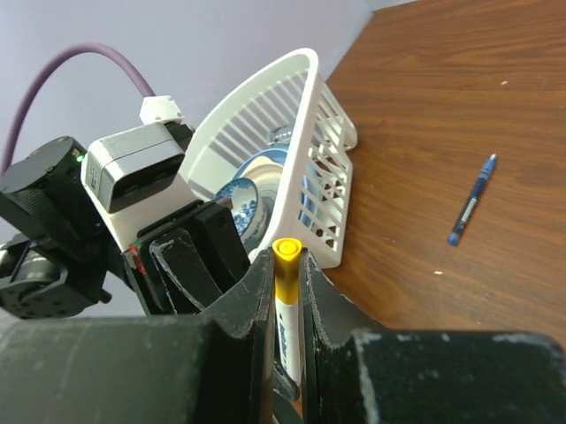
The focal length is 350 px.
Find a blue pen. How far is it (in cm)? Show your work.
Location: (470, 200)
Edge pixels: (450, 245), (495, 154)
Apparent size = √((495 - 450)² + (245 - 154)²) = 102 px
Actual size ≈ 12.1 cm
Depth = focal length · actual size / apparent size = 350 · 12.1 / 102 = 41.5 cm
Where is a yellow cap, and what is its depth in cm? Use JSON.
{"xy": [285, 253], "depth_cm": 13.6}
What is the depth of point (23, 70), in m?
0.518
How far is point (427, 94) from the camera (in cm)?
53.0
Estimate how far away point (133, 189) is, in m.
0.179
